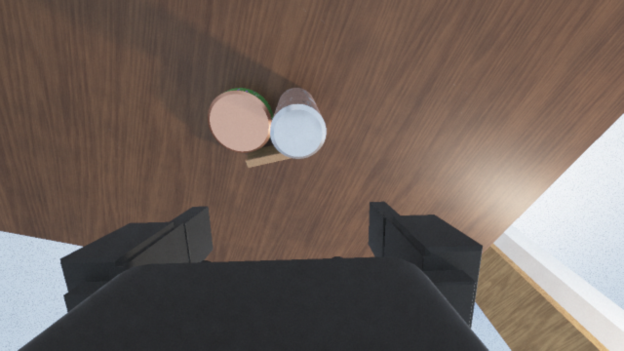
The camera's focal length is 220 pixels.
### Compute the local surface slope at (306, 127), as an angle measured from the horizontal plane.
0 degrees

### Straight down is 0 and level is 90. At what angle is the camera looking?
28 degrees

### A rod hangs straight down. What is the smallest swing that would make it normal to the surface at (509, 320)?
90 degrees

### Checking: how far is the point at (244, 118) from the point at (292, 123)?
120 mm

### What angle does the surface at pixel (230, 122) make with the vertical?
90 degrees

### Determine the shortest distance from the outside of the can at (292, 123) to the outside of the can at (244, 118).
9 mm

